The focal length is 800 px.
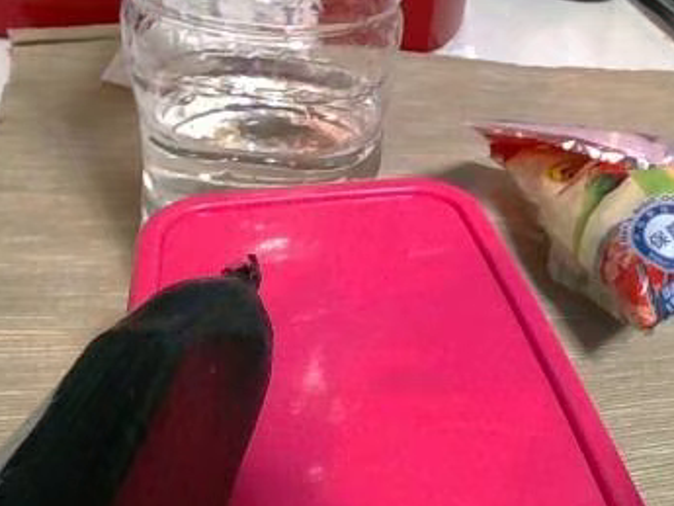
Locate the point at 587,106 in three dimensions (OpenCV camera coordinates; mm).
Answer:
(114, -67, 349)

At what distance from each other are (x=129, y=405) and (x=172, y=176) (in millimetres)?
123

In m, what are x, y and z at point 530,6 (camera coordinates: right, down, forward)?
(0.115, -0.147, 0.456)

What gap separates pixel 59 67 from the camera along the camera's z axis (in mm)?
319

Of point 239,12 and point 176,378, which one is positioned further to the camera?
point 239,12

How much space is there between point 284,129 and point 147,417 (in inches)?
4.39

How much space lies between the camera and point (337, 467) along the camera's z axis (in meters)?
0.108

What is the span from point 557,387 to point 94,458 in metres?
0.075

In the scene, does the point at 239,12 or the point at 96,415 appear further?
the point at 239,12

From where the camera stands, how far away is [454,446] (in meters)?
0.110

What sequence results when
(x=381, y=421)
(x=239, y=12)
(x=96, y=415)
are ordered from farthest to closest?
(x=239, y=12), (x=381, y=421), (x=96, y=415)

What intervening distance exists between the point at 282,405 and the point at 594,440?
4.5 cm

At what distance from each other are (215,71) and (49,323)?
0.086 metres

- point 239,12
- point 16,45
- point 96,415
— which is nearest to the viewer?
point 96,415

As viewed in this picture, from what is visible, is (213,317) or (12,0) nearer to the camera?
(213,317)

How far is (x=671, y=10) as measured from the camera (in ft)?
1.492

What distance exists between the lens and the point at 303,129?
6.91 inches

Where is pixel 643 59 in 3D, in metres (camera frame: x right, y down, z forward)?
(0.169, -0.107, 0.414)

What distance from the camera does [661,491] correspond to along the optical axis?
0.601ft

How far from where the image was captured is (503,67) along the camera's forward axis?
36.8 cm

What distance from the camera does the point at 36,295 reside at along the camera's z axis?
21.9 centimetres

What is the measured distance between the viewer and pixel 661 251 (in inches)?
7.89

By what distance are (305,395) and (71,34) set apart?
26.1 centimetres
